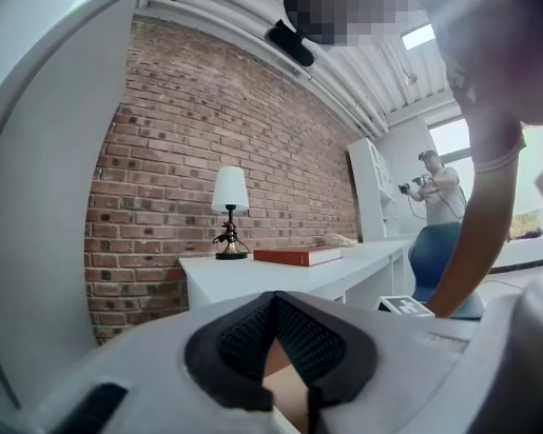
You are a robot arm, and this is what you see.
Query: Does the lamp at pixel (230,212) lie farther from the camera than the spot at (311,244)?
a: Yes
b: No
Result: b
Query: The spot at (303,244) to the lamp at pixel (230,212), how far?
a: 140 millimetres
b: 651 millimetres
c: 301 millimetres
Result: b
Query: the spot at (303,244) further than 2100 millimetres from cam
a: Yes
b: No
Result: b
